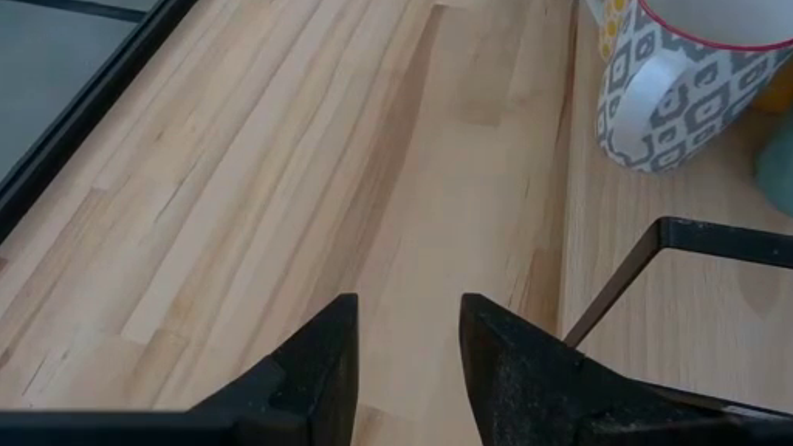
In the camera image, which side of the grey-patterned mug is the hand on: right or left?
left
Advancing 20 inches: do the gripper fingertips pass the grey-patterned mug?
Yes.
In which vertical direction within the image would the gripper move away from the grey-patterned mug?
down
